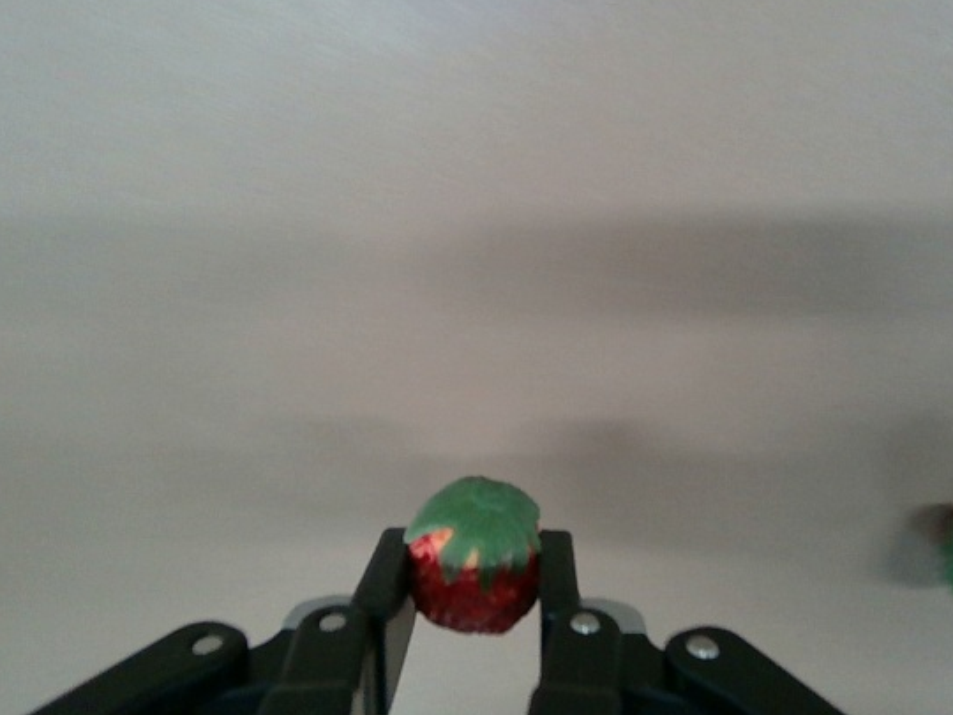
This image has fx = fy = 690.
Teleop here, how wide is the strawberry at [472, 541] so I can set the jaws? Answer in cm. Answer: 2.6 cm
